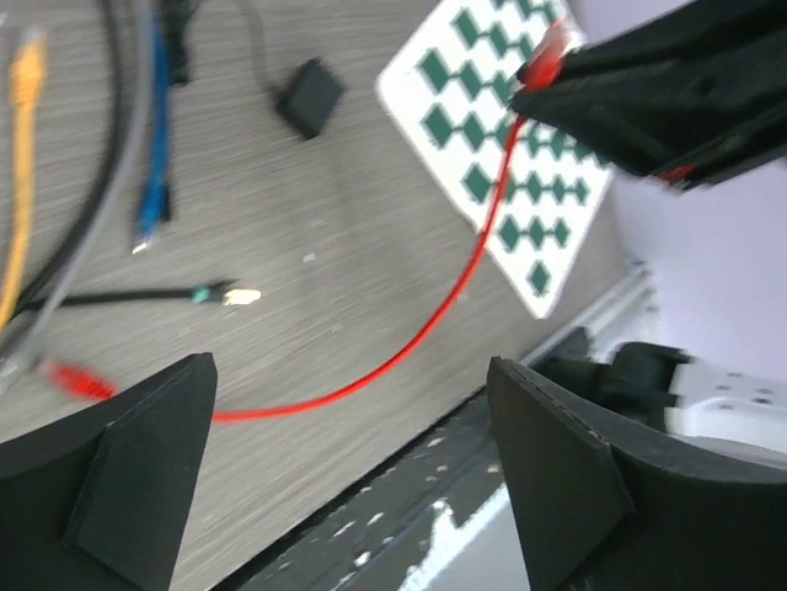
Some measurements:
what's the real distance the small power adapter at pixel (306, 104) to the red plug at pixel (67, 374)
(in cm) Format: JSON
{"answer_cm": 24.5}
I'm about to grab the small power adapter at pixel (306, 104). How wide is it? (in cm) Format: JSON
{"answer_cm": 5.3}
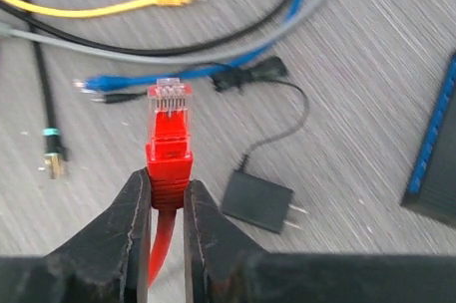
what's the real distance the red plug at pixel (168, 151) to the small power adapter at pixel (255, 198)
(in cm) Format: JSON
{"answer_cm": 20.7}
